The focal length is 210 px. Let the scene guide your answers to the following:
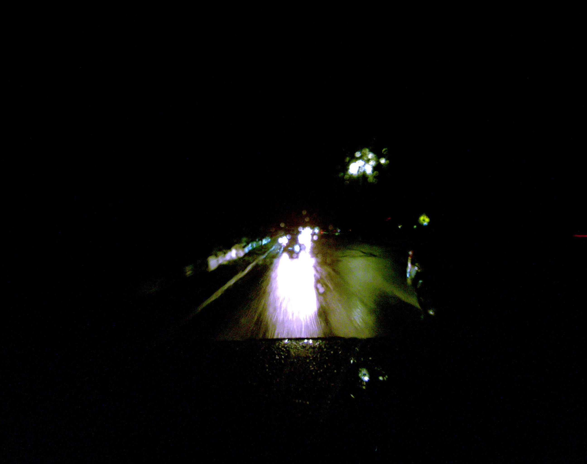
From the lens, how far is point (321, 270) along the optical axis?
27.4ft

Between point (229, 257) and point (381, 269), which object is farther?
point (229, 257)

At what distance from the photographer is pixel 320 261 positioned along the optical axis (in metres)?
10.8

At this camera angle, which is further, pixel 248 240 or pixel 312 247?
pixel 312 247

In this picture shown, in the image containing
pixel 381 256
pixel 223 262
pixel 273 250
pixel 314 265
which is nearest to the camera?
pixel 223 262

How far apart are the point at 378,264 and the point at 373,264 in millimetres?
223

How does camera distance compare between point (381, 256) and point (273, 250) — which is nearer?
point (381, 256)

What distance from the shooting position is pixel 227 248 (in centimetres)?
880

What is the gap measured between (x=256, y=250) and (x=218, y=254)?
677 cm

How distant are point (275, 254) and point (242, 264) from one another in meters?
5.45

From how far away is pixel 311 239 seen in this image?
33.2 meters

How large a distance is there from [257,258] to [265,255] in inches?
70.5

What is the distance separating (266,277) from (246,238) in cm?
565

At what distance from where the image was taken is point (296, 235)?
54.3 feet

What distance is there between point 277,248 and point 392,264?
11.0m

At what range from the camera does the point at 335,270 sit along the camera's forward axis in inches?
326

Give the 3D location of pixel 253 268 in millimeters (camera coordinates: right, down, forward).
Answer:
(-1838, 1526, 9172)

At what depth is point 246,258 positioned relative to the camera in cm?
1084

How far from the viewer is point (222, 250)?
8.38 meters

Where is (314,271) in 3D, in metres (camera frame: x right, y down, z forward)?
(0.78, 1.49, 8.23)

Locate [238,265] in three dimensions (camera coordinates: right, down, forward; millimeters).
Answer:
(-2346, 1284, 8606)

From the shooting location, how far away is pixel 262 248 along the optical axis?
1504 centimetres

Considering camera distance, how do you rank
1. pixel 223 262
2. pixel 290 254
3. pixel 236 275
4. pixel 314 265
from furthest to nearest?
pixel 290 254, pixel 314 265, pixel 223 262, pixel 236 275
